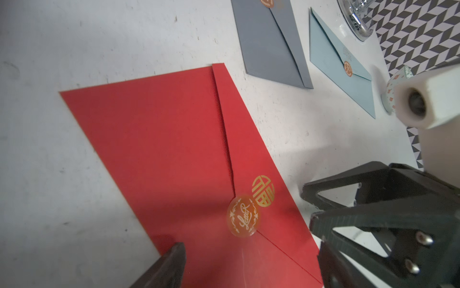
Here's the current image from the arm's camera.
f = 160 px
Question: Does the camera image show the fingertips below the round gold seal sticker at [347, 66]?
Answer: Yep.

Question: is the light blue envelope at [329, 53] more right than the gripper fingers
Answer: yep

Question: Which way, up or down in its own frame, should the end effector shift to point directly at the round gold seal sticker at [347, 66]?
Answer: In the end effector's frame, pointing straight at the round gold seal sticker at [347, 66] requires the gripper to move up.

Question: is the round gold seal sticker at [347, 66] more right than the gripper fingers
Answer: yep

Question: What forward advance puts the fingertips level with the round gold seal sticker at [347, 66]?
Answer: Along where the gripper points, the separation between its tips and the round gold seal sticker at [347, 66] is 29.2cm.

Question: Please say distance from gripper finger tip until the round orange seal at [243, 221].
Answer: The straight-line distance between the gripper tips and the round orange seal at [243, 221] is 3.4cm.

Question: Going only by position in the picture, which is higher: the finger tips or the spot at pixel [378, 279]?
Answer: The finger tips are higher in the picture.

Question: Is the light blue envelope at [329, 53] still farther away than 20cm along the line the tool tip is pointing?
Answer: yep

